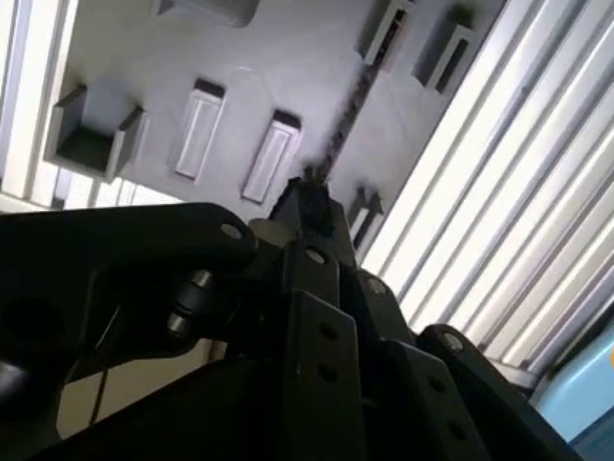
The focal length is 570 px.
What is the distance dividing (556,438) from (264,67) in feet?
0.848

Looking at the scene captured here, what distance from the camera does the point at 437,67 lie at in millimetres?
296

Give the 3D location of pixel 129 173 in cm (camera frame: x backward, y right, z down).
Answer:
(-34.3, -10.9, -3.5)

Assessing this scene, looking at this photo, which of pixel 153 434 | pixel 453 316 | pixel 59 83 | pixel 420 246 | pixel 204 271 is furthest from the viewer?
pixel 453 316

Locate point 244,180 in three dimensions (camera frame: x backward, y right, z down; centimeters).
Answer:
(-34.5, -3.8, -3.0)

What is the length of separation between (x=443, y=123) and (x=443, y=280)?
113mm

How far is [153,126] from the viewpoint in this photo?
1.078 ft

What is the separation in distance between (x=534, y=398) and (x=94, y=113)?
365mm

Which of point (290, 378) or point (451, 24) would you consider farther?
point (451, 24)

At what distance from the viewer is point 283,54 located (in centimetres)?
31.1

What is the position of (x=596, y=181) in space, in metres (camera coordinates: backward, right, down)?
(-0.359, 0.181, -0.030)

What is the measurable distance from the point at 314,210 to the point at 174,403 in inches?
3.29

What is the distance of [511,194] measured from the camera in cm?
36.2

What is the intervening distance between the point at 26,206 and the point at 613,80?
0.366 meters

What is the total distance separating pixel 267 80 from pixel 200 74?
0.037 metres

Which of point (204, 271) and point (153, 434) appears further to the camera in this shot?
point (204, 271)

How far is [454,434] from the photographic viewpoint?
8.3cm

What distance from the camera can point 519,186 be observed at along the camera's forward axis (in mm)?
359

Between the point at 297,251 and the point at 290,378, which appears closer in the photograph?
the point at 290,378

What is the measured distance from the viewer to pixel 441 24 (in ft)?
1.002

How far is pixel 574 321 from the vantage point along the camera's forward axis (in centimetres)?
41.2

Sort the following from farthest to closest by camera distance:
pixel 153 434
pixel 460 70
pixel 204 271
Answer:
1. pixel 460 70
2. pixel 204 271
3. pixel 153 434

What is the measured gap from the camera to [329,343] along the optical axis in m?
0.088
